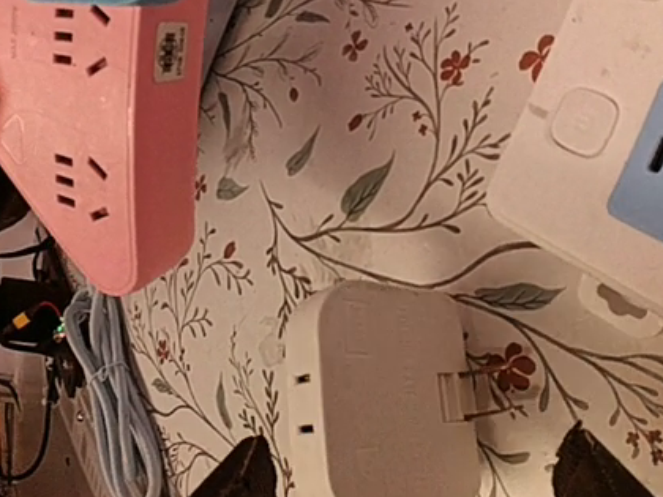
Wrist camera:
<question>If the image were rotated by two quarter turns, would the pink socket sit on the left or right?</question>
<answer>right</answer>
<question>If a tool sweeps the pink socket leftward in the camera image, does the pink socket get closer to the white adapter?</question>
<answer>no</answer>
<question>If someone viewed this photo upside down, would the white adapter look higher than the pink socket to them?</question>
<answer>yes</answer>
